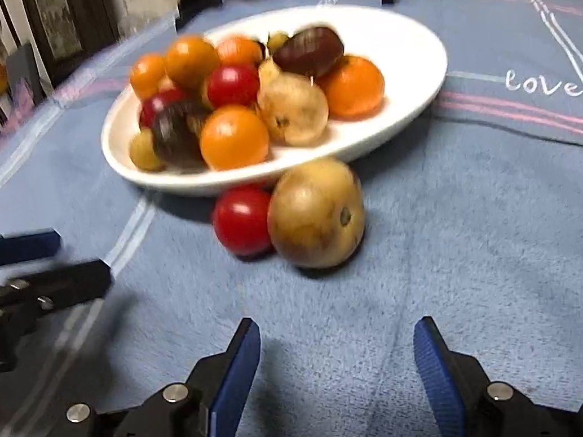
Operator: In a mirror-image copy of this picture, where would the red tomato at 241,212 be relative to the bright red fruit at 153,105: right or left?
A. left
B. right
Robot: A
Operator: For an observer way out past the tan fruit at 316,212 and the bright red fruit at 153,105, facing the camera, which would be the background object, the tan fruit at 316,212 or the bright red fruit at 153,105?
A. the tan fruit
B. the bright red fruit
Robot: A
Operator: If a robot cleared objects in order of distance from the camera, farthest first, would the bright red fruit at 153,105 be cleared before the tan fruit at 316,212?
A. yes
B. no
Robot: A
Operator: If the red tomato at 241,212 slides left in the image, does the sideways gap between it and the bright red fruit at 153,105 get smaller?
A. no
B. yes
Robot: B
